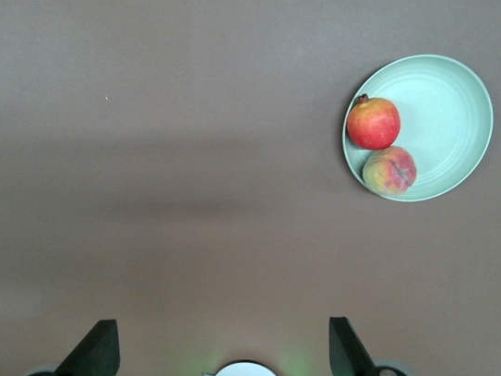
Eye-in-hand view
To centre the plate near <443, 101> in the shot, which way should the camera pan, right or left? right
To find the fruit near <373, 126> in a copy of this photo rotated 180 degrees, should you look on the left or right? left
